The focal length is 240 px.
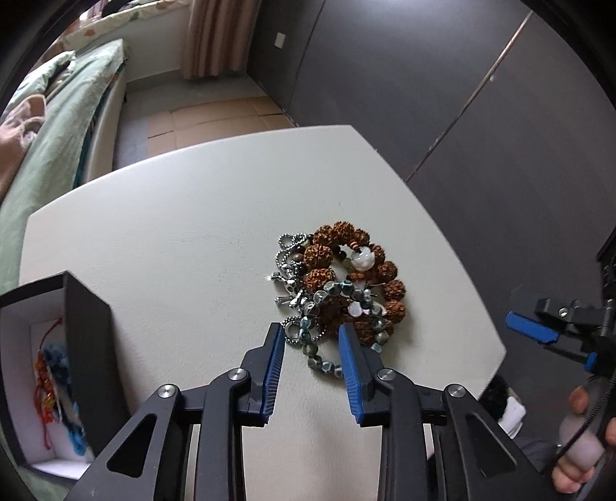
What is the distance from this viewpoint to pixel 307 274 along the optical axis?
0.544ft

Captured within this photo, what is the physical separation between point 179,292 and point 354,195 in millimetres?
185

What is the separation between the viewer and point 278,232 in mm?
191

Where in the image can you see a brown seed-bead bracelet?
(381, 270)

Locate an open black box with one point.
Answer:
(85, 347)

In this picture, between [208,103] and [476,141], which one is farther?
[208,103]

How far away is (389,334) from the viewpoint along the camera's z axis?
0.557 feet

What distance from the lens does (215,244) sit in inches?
6.76

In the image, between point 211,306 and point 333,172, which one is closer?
point 211,306

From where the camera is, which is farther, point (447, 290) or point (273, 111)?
point (273, 111)

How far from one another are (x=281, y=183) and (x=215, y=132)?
3.044 ft

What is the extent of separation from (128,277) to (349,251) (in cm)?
18.1

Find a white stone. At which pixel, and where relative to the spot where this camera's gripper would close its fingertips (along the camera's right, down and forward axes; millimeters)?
(362, 258), offset (41, -42, 49)

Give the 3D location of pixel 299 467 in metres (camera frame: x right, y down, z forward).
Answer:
(-0.007, 0.132, 0.116)

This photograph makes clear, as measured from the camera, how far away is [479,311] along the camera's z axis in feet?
0.697

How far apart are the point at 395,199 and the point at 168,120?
1.188m

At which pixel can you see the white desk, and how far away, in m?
(173,231), 0.165 m

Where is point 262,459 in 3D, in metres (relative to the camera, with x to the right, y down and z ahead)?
(-0.030, 0.123, 0.114)

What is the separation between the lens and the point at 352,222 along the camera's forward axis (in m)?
0.217

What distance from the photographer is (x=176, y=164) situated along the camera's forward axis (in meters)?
0.194

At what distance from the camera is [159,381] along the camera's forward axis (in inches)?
4.66
